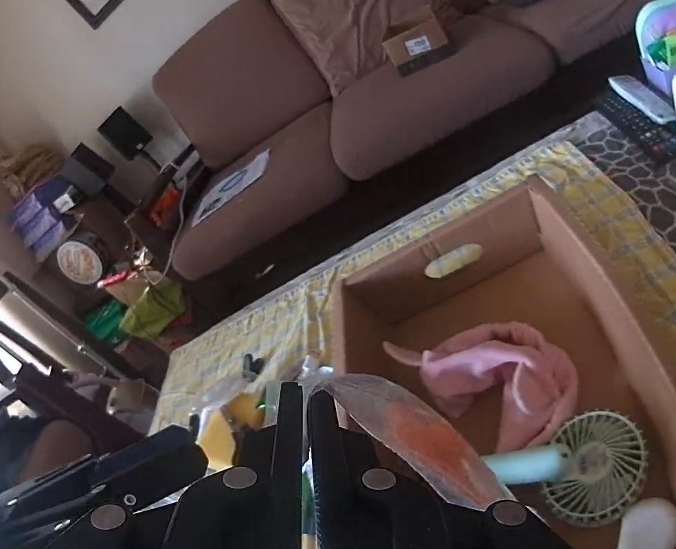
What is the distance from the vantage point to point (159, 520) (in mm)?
68

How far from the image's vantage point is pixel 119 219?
1.798 meters

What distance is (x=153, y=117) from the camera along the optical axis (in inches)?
66.30

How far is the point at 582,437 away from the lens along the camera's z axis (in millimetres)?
243

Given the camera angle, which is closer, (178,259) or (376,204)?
(376,204)

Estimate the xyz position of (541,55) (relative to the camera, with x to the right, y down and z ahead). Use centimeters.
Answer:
(50.2, -52.4, 84.1)

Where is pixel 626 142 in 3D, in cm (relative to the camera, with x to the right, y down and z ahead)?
(37.2, -16.8, 43.0)

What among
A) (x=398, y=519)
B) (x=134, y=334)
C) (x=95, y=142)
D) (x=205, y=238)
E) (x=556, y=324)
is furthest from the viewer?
(x=95, y=142)

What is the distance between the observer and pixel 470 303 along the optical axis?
429 millimetres

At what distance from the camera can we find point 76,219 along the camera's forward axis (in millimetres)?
1627

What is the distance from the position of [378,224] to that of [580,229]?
0.857 m

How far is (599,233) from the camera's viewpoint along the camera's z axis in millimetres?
376

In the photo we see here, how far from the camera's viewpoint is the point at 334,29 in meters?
1.248

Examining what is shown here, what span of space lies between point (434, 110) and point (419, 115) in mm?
40

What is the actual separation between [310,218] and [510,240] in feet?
2.574

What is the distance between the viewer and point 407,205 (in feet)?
3.608

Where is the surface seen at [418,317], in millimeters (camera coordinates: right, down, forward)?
(88, 46, 459)

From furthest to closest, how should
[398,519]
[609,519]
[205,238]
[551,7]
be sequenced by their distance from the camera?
[205,238], [551,7], [609,519], [398,519]

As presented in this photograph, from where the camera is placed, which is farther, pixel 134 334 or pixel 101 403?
pixel 134 334

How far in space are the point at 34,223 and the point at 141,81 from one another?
2.749 ft

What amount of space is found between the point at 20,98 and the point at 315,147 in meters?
1.654

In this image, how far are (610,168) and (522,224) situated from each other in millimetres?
174

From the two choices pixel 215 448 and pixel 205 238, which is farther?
pixel 205 238
